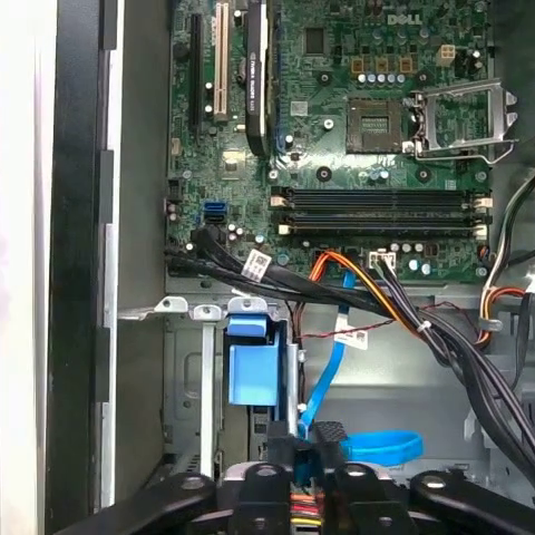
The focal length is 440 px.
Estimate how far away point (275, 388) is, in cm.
19.7
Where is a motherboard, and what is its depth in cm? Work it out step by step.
Location: (297, 119)
Edge pixels: (169, 142), (457, 142)
Span in the image = 457 - 169 = 288 px
Actual span ≈ 22.1 cm
Depth = focal length · actual span / span in the image = 440 · 22.1 / 288 = 33.8 cm
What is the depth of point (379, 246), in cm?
32.7
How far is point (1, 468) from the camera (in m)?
0.365
